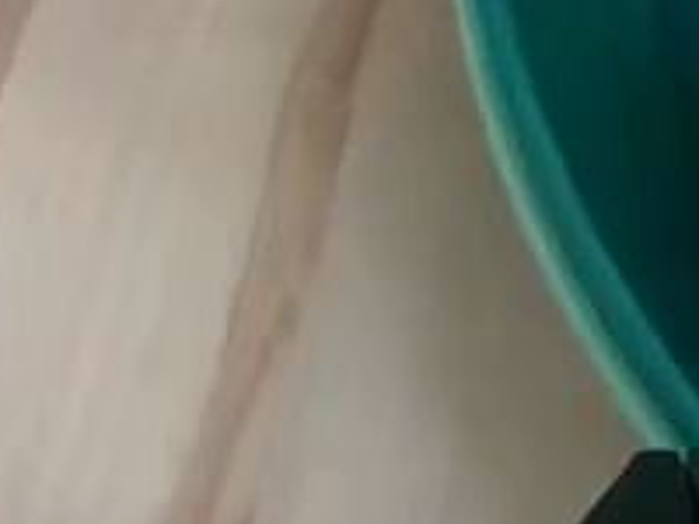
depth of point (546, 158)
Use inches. About 4.8 inches
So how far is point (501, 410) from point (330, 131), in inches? About 1.9 inches
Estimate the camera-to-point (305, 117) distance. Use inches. About 6.6 inches
